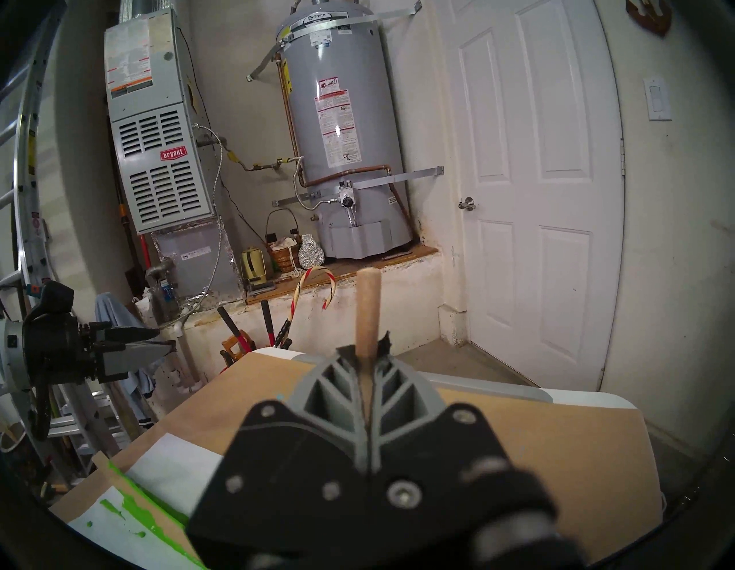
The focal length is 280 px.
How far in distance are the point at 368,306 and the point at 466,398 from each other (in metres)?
0.311

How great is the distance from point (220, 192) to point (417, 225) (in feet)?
4.011

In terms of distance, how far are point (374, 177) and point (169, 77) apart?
1096 mm

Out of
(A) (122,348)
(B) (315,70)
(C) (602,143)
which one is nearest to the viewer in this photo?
(A) (122,348)

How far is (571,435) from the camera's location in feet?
0.876

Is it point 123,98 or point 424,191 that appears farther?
point 424,191

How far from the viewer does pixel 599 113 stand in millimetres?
693

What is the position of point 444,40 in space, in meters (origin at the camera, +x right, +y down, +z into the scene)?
(0.390, -1.149, 1.181)

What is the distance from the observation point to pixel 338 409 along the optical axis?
0.288ft

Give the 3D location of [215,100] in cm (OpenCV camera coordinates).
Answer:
(-101.3, -121.3, 171.9)

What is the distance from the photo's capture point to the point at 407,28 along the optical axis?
1348mm

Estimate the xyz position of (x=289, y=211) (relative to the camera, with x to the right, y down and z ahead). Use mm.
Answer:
(-547, -490, 2019)

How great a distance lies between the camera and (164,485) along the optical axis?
0.272 metres

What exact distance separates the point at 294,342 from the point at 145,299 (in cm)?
78.3

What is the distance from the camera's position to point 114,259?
4.356 feet

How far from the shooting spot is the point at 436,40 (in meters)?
1.226

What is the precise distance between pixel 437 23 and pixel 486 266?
1242mm

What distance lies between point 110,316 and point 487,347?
5.922ft

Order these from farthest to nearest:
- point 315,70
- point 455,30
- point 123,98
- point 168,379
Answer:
point 315,70, point 168,379, point 455,30, point 123,98

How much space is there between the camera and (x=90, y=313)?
1.100m

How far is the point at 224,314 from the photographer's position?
3.794ft

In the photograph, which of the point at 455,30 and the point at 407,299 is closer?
the point at 455,30

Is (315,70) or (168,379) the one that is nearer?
(168,379)
